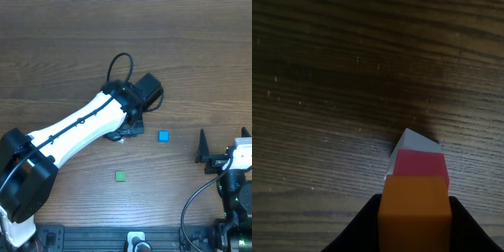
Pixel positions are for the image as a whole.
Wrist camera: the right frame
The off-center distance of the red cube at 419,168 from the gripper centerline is 0.2 centimetres right.
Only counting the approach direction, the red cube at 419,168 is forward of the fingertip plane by 2.2 centimetres.
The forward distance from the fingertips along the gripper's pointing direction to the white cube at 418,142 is 5.1 centimetres.
